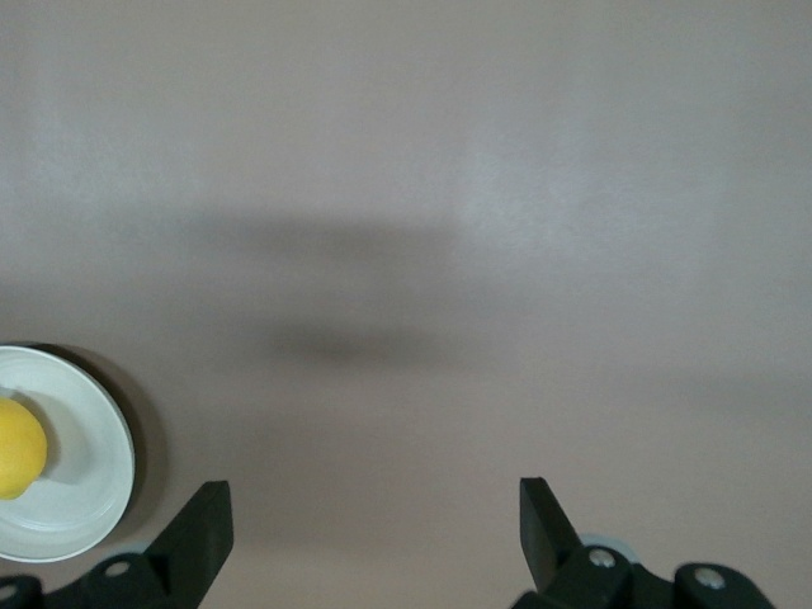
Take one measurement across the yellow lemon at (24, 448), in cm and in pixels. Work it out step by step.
Real size ≈ 6.9 cm
Edges: (24, 406), (24, 491)
Size in the image = 491 − 406 = 85 px
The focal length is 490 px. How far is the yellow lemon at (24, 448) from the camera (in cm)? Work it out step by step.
Depth = focal length × real size / size in the image = 490 × 6.9 / 85 = 39.8 cm
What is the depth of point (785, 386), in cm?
38.2
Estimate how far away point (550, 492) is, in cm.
13.6
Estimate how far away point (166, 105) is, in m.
0.379
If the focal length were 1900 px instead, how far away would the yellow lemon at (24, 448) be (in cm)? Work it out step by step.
Depth = focal length × real size / size in the image = 1900 × 6.9 / 85 = 154.2 cm
